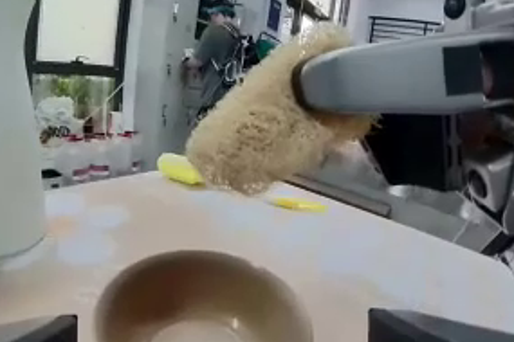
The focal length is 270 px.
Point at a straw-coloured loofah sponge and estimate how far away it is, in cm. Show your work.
Location: (257, 137)
Edge pixels: (251, 71), (313, 168)
Size in pixels = √((313 − 251)² + (168 − 71)²) = 115 px
Real size ≈ 5.3 cm
Depth = focal length × real size ÷ size in pixels = 270 × 5.3 ÷ 115 = 12.4 cm
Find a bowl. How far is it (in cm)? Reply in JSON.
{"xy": [201, 333], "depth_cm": 16.9}
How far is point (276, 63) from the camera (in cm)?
11.5
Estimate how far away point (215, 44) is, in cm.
202.9
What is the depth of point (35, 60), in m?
1.96
